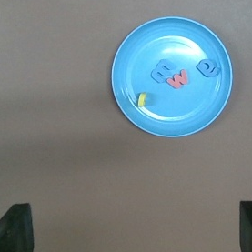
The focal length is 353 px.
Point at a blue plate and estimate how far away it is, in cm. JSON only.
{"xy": [172, 118], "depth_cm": 60.2}
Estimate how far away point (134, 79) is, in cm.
59.8
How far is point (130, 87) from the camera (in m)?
0.599
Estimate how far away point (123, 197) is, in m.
0.621
